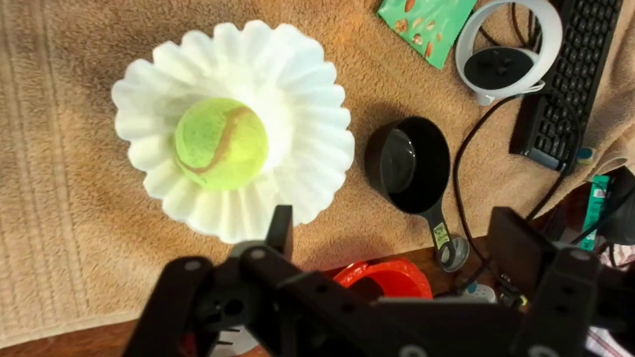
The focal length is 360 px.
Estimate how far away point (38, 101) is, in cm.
23.4
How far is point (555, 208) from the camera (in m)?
0.505
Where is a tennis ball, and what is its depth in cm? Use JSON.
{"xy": [221, 144], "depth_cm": 23.5}
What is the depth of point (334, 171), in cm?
28.8
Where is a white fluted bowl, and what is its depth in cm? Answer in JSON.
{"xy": [317, 163], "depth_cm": 29.4}
